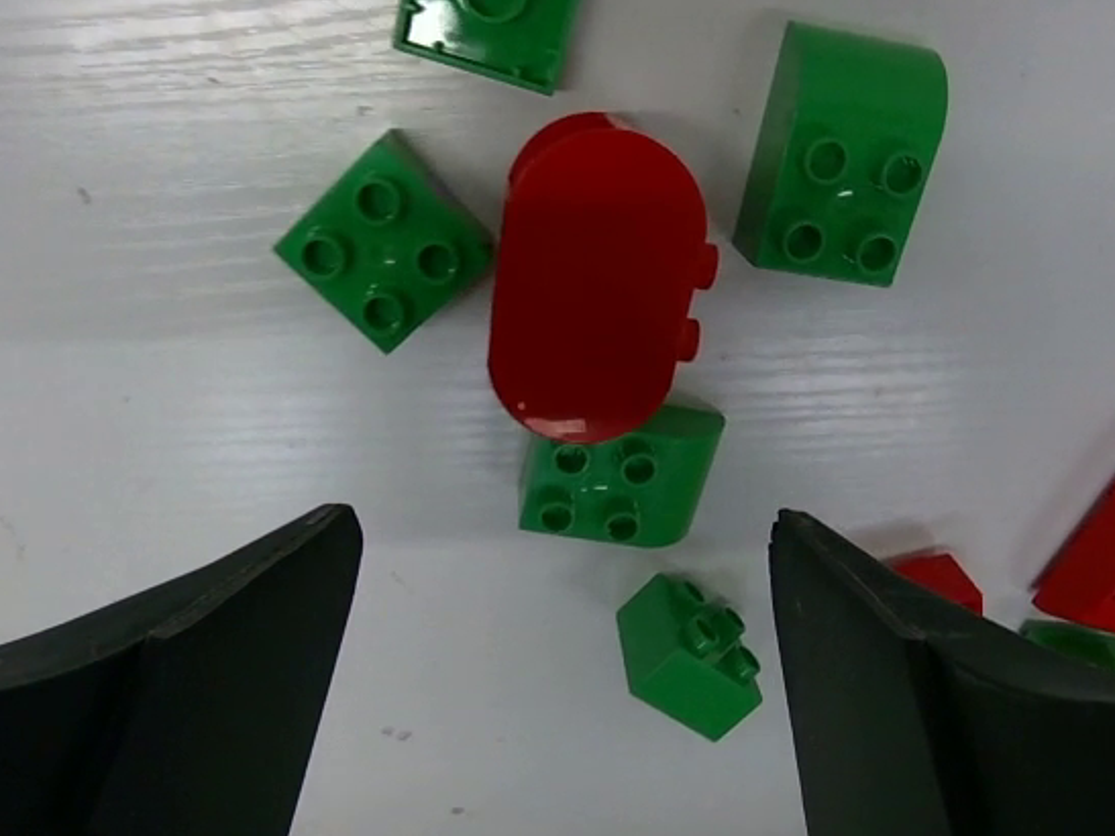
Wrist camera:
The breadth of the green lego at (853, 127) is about 35 millimeters.
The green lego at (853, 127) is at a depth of 156 millimeters.
